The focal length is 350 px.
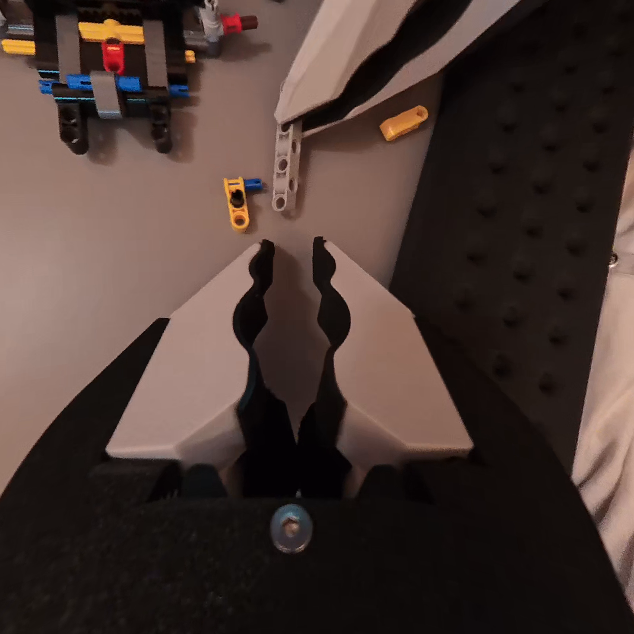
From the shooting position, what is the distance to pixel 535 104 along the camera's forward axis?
16.2cm

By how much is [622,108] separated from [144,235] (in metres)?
0.24

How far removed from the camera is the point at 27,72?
5.00 inches

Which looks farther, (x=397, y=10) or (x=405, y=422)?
(x=397, y=10)

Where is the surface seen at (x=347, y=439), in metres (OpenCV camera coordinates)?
(0.006, 0.024, 0.075)

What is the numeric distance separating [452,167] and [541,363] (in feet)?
0.31

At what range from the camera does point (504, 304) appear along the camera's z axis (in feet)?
0.52

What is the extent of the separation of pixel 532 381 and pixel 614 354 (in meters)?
0.07

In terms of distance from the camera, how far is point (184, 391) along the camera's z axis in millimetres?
75

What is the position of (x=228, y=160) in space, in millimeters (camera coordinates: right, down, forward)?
(-40, -71, 148)

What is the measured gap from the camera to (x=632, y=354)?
0.624ft

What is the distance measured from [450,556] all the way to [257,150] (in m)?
0.15

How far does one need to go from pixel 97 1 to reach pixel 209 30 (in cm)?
4.2

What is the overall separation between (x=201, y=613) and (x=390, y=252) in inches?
5.84

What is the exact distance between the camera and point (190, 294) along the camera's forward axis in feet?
0.47

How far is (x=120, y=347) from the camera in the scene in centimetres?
13.8

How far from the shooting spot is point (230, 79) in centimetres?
14.8

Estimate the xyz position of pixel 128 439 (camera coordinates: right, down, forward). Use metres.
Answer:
(-0.036, 0.022, 0.066)

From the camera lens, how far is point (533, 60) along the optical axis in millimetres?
162
